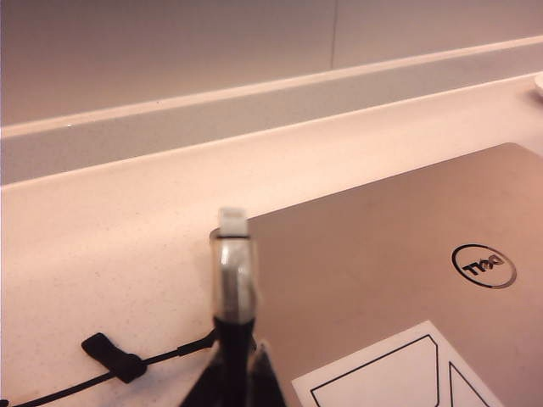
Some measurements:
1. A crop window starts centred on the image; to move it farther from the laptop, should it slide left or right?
Left.
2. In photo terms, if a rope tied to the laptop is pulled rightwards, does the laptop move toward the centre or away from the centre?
Away from the centre.
